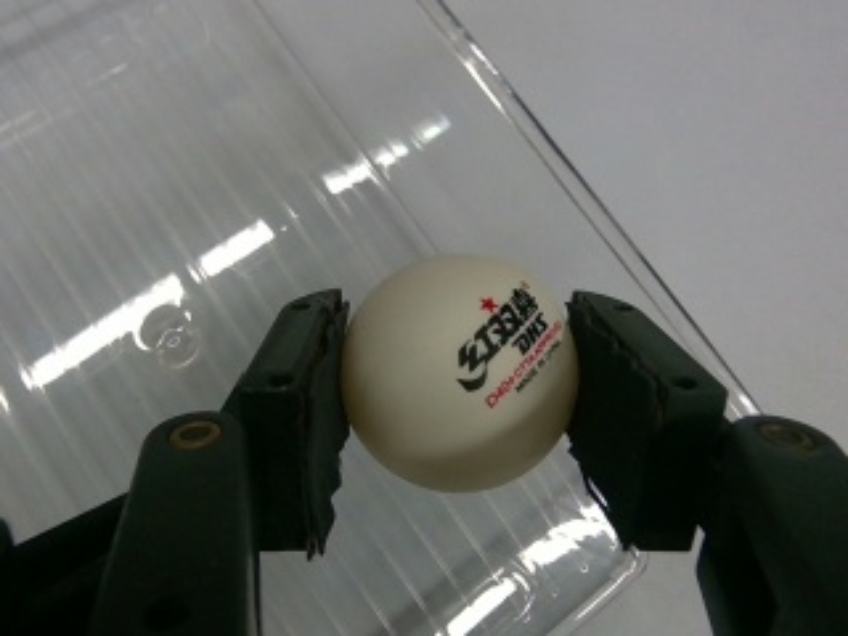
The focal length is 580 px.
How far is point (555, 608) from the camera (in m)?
0.157
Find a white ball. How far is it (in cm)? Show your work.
Pixel: (459, 364)
Endpoints: (459, 255), (459, 491)
Apparent span = 491 − 255 = 236 px
Real span ≈ 3.7 cm
Distance = focal length × real span / apparent span = 580 × 3.7 / 236 = 9.1 cm
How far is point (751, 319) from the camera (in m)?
0.179
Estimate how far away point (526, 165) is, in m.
0.181
